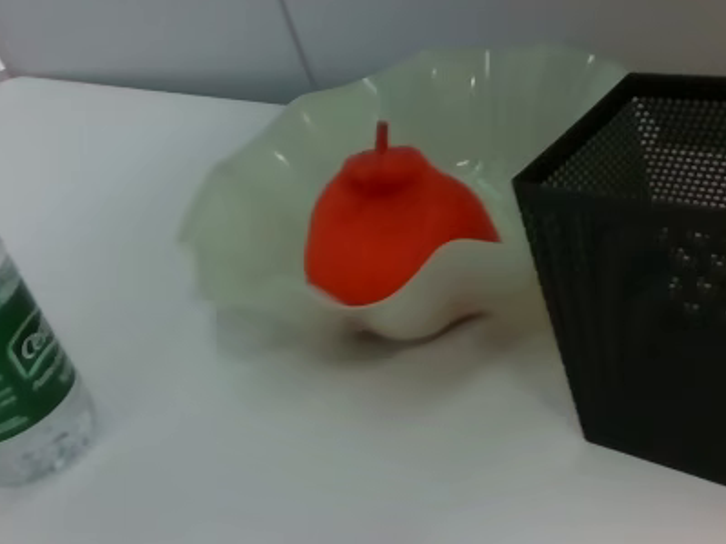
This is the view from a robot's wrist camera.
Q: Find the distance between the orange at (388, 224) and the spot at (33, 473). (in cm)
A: 19 cm
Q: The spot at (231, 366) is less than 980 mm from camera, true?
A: yes
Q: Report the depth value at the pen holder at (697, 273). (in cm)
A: 31 cm
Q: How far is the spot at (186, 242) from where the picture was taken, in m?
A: 0.51 m
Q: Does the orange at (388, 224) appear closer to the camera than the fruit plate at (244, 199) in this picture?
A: yes
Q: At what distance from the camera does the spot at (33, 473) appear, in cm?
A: 47 cm
